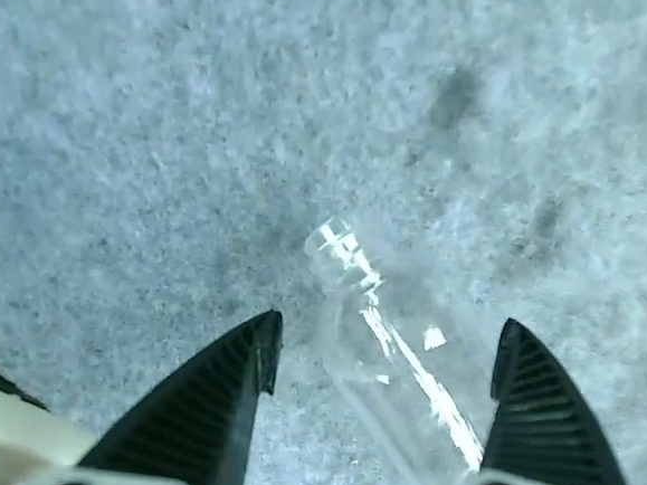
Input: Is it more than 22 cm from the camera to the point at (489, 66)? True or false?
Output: false
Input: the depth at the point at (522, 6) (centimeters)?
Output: 11.3
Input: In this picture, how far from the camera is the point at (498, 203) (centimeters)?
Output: 13.3
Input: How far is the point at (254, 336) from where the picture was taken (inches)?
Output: 4.4
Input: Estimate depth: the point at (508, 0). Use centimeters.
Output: 11.3
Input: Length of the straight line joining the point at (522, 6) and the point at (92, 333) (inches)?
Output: 5.9
